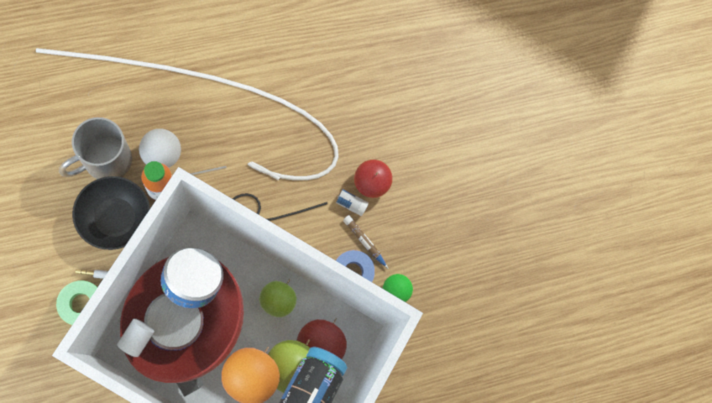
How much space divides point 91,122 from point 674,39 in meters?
1.078

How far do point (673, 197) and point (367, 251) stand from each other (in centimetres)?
57.9

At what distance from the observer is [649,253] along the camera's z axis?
1.437 metres

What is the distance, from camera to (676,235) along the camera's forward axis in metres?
1.452

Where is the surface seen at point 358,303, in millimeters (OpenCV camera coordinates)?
(3, 162, 1272)

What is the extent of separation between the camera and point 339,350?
4.101 feet

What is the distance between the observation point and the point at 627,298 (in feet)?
4.636

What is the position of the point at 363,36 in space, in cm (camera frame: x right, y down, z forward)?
(1.3, -29.7, 144.6)

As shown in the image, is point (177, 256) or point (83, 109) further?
point (83, 109)

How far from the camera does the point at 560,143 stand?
145.7 centimetres

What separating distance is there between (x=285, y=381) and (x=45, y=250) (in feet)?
1.481

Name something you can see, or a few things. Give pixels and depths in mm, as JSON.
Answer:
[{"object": "ball", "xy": [399, 286], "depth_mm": 1307}, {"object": "jar", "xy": [316, 379], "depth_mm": 1115}]

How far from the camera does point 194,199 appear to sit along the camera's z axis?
47.78 inches

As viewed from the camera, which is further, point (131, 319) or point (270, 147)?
point (270, 147)

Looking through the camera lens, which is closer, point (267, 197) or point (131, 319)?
point (131, 319)

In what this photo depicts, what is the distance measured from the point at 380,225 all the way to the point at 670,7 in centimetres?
72.3

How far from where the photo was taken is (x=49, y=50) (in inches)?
53.16

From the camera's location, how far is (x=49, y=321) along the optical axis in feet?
4.152
